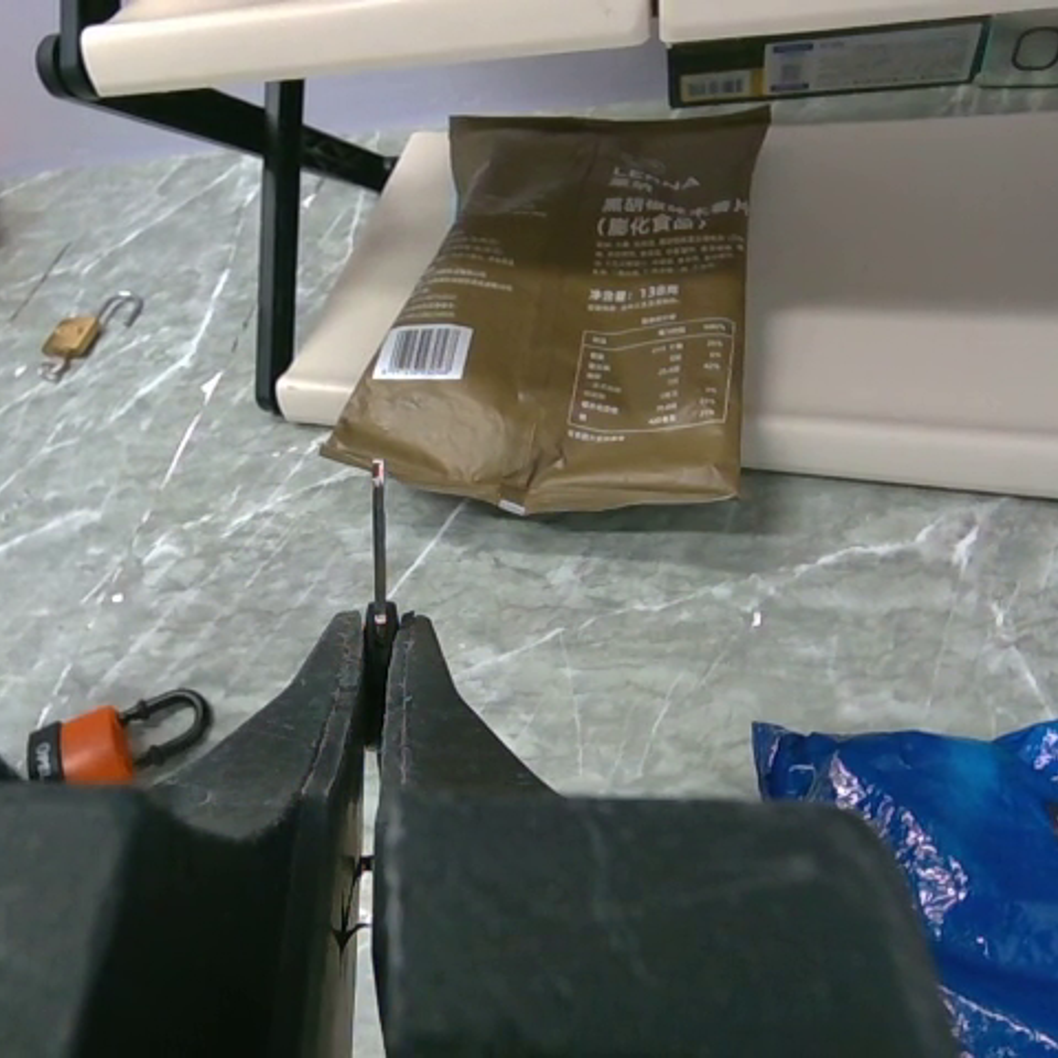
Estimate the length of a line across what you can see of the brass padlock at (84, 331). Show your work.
Actual span ≈ 8.5 cm
Opposite edges: (40, 365), (131, 296)
Span in the image = sqrt((131 - 40)^2 + (365 - 296)^2) = 114 px
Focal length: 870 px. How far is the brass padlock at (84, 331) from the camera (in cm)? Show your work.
Depth = focal length * actual span / span in the image = 870 * 8.5 / 114 = 64.9 cm
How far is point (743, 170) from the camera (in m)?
0.459
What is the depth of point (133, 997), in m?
0.037
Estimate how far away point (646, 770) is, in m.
0.347
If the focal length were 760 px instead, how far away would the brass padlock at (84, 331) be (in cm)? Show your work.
Depth = focal length * actual span / span in the image = 760 * 8.5 / 114 = 56.7 cm
